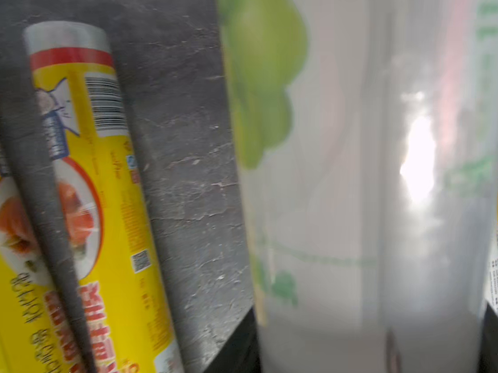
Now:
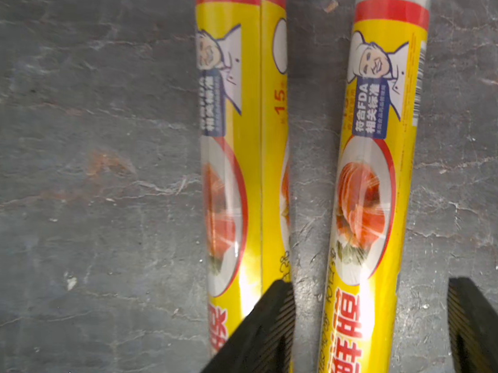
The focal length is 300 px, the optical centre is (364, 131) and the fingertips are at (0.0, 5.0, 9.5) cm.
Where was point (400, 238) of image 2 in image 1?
[122, 226]
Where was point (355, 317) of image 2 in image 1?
[93, 302]
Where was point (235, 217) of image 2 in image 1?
out of view
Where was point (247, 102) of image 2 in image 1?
out of view
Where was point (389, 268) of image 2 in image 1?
[113, 251]
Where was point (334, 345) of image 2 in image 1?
[89, 333]
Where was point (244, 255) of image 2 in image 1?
out of view
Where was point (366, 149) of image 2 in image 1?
[59, 169]
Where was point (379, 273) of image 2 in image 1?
[101, 259]
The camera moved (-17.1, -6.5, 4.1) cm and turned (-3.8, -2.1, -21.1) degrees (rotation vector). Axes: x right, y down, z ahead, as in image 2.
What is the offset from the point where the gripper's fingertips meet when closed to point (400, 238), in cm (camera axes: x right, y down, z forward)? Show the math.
Match in image 1: (122, 226)
Lens distortion: small
Without the rotation = (122, 226) rotated by (3.8, 2.1, 21.1) degrees = (128, 115)
Disparity in x = 128 − 400 = -272 px
Pixels from centre = 128 − 364 = -236 px
Depth = (focal length × move right − pixels from centre × move ahead) ÷ disparity = (300 × (-17.1) − (-236) × 4.1) ÷ (-272) = (-5130 − (-967.6)) ÷ (-272) = -4162.4 ÷ (-272) = 15.3 cm
Right of the camera ≈ 1.8 cm
Down from the camera ≈ 5.1 cm
From the fingertips = (right, down, depth) − fingertips = (1.8, 5.1, 15.3) − (0.0, 5.0, 9.5) = (1.8, 0.1, 5.8) cm
If I closed now, would that point be between the fingertips? no
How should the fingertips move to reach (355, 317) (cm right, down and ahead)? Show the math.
Match in image 1: (93, 302)
Lens distortion: small
Without the rotation = (93, 302) rotated by (3.8, 2.1, 21.1) degrees = (81, 172)
Disparity in x = 81 − 355 = -274 px
Pixels from centre = 81 − 364 = -283 px
Depth = (focal length × move right − pixels from centre × move ahead) ÷ disparity = (300 × (-17.1) − (-283) × 4.1) ÷ (-274) = (-5130 − (-1160.3)) ÷ (-274) = -3969.7 ÷ (-274) = 14.5 cm
Right of the camera ≈ -0.5 cm
Down from the camera ≈ 8.4 cm
From the fingertips = (right, down, depth) − fingertips = (-0.5, 8.4, 14.5) − (0.0, 5.0, 9.5) = (-0.5, 3.4, 5.0) cm
If I closed now, would that point be between the fingertips? no
